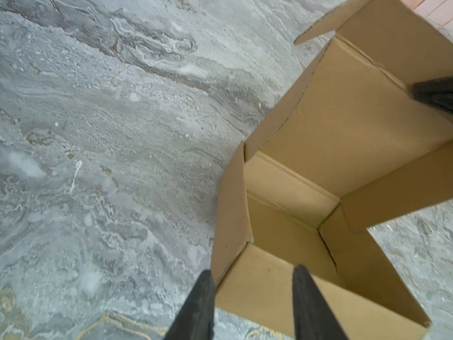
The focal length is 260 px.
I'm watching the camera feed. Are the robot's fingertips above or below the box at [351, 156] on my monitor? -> below
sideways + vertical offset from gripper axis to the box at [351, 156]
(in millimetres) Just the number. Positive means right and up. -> (97, -49)
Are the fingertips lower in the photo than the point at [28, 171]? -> yes
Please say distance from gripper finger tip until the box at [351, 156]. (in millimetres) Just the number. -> 191
